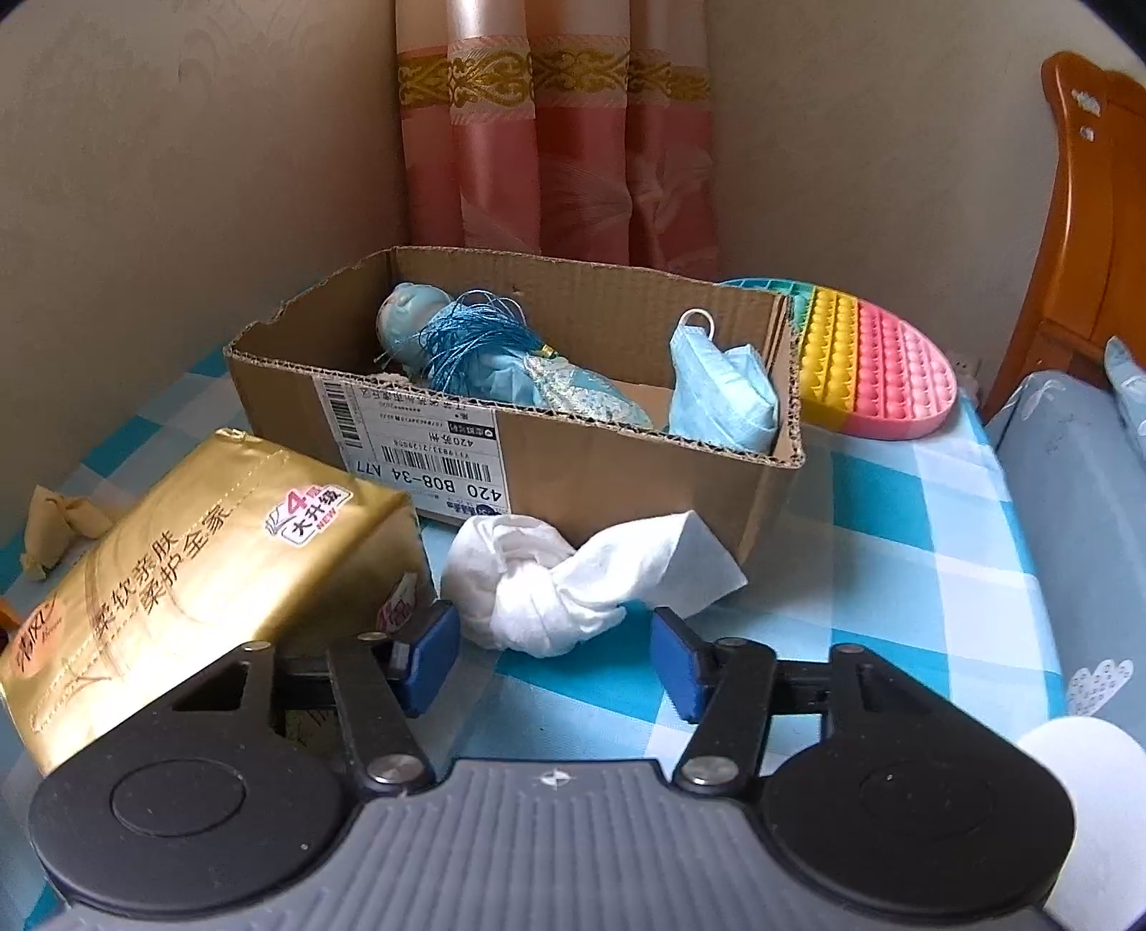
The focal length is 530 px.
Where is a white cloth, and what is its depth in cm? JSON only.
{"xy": [527, 593], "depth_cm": 15.7}
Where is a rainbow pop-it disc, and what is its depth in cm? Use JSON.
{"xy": [873, 376], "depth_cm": 28.7}
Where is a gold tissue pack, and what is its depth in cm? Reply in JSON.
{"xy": [252, 541], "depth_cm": 12.7}
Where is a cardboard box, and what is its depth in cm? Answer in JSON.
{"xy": [463, 457], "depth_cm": 17.7}
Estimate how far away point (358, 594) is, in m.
0.135
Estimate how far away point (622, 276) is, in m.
0.247
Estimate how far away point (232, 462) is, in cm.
15.2
